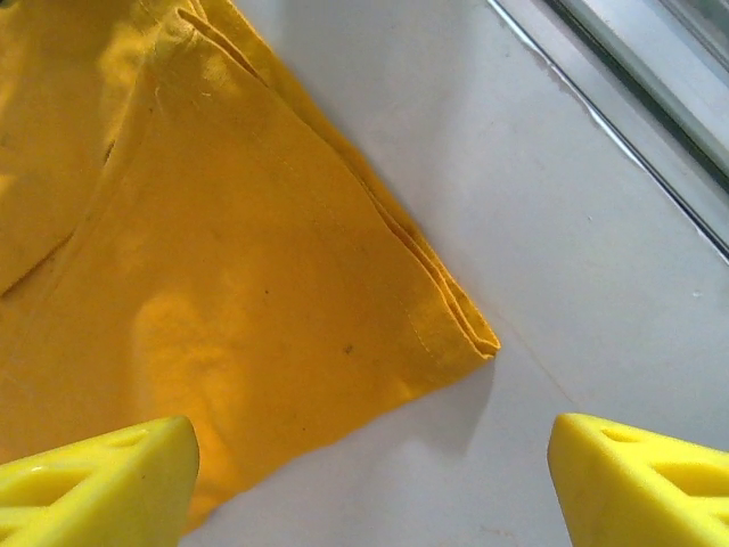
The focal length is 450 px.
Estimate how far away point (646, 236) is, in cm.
11.6
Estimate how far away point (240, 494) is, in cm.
20.3
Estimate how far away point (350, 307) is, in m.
0.151
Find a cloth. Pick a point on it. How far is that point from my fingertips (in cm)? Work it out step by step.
Where the fingertips would meet: pixel (372, 439), depth ≈ 9.4 cm
Cloth: pixel (211, 262), depth ≈ 16.8 cm
Ahead = object depth − fingertip depth = 16.8 − 9.4 = 7.4 cm
Right of the fingertips ≈ -5.9 cm
Down from the fingertips ≈ -3.9 cm
Straight-line distance = √(ahead² + right² + down²) = √(7.4² + (-5.9)² + (-3.9)²) = 10.2 cm
